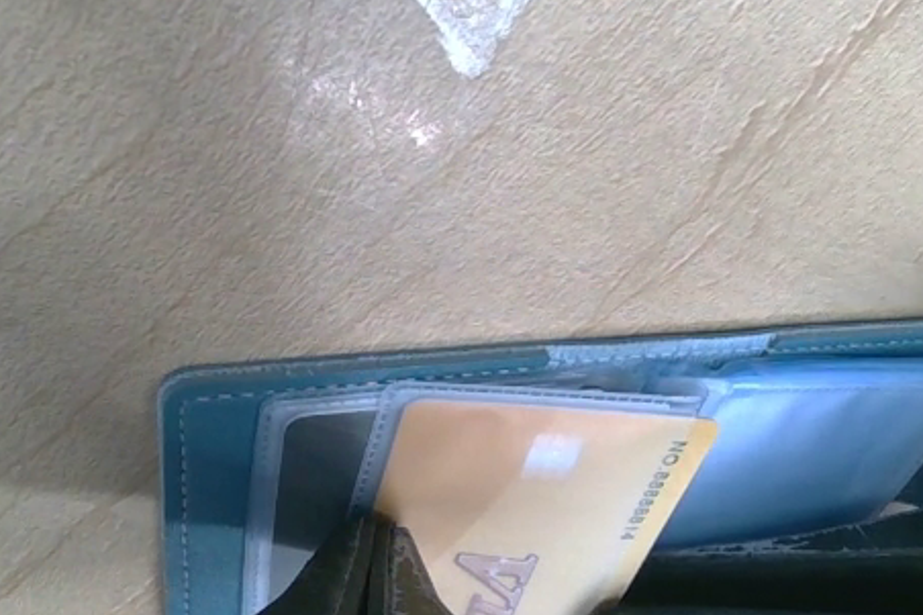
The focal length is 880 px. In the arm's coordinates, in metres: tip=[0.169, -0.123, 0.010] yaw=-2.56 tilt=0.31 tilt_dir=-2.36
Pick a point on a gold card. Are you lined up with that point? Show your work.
Gold card: pixel (529, 489)
Going straight down, the gripper lands at: (361, 504)
Gap right in the image ≈ 0.028 m
Gap up in the image ≈ 0.003 m
Image right, in the arm's axes = (cos(yaw), sin(yaw)) = (cos(-2.56), sin(-2.56)) = (-0.836, -0.549)
Image up, in the arm's axes = (-sin(yaw), cos(yaw)) = (0.549, -0.836)
Move = gap right · image right + gap up · image up = 0.028 · (-0.836, -0.549) + 0.003 · (0.549, -0.836) = (-0.022, -0.018) m
Target = tip + move = (0.169, -0.123) + (-0.022, -0.018) = (0.147, -0.141) m
Length of the move = √((-0.022)² + (-0.018)²) = 0.028 m
Lined up (within 0.02 m)? 0.028 ≥ 0.02, so no
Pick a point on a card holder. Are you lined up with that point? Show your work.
Card holder: pixel (217, 397)
Going straight down, the gripper lands at: (361, 504)
Gap right in the image ≈ -0.021 m
Gap up in the image ≈ 0.034 m
Image right, in the arm's axes = (cos(yaw), sin(yaw)) = (cos(-2.56), sin(-2.56)) = (-0.836, -0.549)
Image up, in the arm's axes = (-sin(yaw), cos(yaw)) = (0.549, -0.836)
Move = gap right · image right + gap up · image up = -0.021 · (-0.836, -0.549) + 0.034 · (0.549, -0.836) = (0.036, -0.017) m
Target = tip + move = (0.169, -0.123) + (0.036, -0.017) = (0.205, -0.140) m
Length of the move = √(0.036² + (-0.017)²) = 0.040 m
Lined up (within 0.02 m)? 0.040 ≥ 0.02, so no
